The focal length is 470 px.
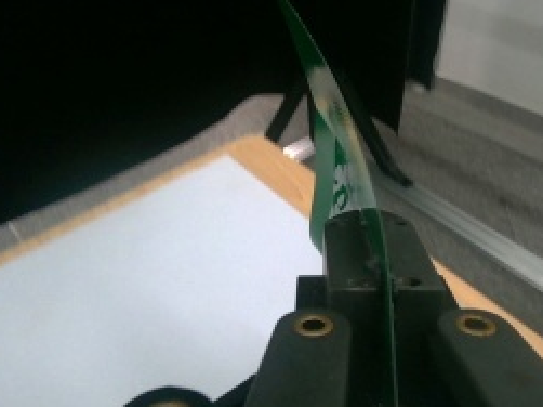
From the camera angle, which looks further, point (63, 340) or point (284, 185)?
point (284, 185)

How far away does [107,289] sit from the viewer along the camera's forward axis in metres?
0.435

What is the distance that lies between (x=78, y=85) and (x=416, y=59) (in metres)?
1.261

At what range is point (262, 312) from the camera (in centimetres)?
39.7

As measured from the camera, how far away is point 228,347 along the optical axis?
14.81 inches

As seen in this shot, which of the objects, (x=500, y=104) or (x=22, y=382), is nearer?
(x=22, y=382)

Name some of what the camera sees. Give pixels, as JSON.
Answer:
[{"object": "pouch", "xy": [342, 167]}]

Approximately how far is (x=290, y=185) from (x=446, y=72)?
4.908 ft

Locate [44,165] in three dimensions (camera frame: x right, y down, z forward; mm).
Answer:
(-512, -84, 1134)

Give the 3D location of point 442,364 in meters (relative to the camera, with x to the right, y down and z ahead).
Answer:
(0.025, 0.023, 0.064)

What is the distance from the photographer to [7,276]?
461 mm

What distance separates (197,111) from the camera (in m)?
1.346

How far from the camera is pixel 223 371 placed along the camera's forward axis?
361 mm

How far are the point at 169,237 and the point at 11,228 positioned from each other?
953 mm

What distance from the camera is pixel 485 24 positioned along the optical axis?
1549 mm

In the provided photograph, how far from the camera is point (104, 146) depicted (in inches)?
47.63

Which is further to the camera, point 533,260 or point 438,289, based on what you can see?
point 533,260

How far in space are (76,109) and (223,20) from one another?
0.417 metres
